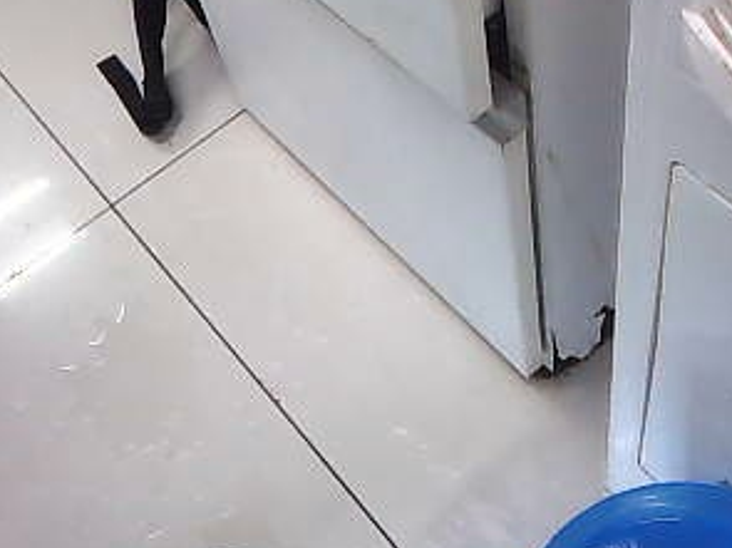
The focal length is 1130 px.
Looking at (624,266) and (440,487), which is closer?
(624,266)

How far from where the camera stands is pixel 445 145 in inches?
29.85

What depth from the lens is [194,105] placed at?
1196mm

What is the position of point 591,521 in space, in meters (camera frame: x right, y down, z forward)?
(0.127, 0.140, 0.682)

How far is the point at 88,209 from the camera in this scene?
1.144m

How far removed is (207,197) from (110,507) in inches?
12.65

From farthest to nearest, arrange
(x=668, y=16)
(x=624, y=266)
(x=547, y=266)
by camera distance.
(x=547, y=266)
(x=624, y=266)
(x=668, y=16)

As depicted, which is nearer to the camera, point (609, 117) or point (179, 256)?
point (609, 117)

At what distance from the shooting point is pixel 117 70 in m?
1.214

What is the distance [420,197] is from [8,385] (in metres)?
0.451

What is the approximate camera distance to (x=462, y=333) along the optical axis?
3.313ft

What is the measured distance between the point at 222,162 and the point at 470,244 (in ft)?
1.248

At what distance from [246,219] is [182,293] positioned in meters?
0.099

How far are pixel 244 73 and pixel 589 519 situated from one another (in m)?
0.565

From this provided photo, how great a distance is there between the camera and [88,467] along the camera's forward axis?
1.000 metres

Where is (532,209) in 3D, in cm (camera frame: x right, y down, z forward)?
(11.1, -4.4, 77.2)

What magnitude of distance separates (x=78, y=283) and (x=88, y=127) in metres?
0.201

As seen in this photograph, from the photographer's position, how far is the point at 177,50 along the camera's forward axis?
1.243 meters

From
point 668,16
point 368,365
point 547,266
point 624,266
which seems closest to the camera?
point 668,16

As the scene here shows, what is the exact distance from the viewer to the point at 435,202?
0.855 metres

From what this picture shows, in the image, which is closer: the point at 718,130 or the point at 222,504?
the point at 718,130

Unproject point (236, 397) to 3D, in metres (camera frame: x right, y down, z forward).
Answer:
(-0.115, 0.110, 1.011)

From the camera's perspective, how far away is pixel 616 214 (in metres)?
0.828
